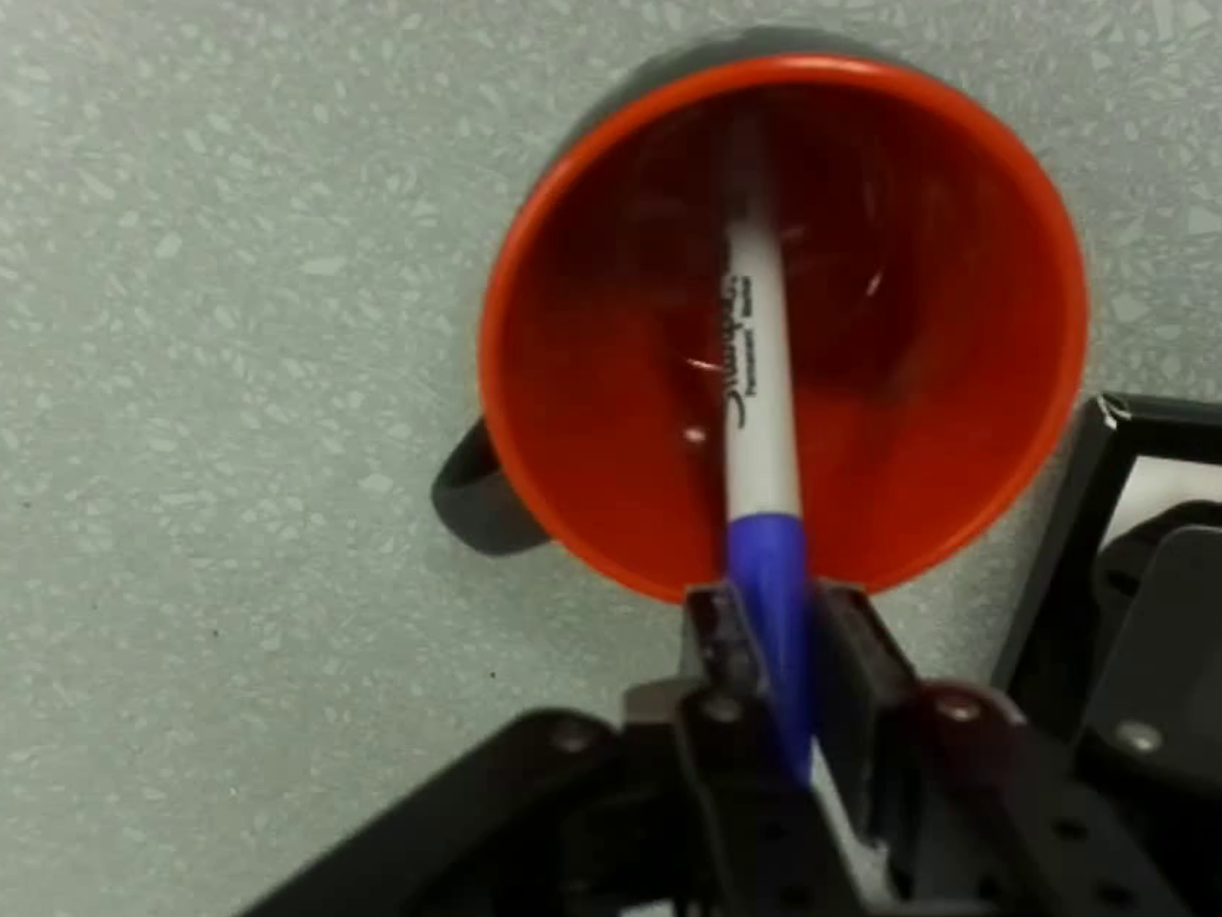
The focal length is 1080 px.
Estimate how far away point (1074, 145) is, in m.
0.225
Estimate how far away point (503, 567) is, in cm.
29.1
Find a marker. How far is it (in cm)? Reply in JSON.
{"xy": [765, 436], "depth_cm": 17.5}
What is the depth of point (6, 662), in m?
0.321
